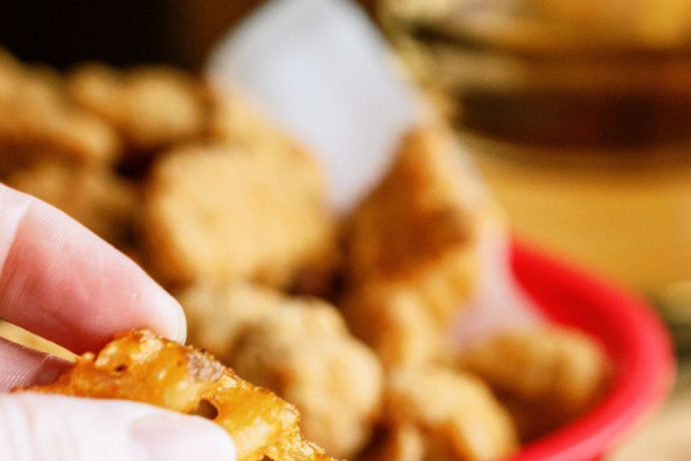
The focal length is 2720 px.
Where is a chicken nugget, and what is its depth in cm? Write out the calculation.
Position in the image: (416, 248)
Endpoints: (388, 363), (446, 129)
Span in the image = √((446 - 388)² + (363 - 129)²) = 241 px
Real span ≈ 5.6 cm
Depth = focal length · real span / span in the image = 2720 · 5.6 / 241 = 63.2 cm
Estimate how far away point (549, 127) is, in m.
0.699
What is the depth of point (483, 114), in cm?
70.9
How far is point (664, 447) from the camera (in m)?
0.681
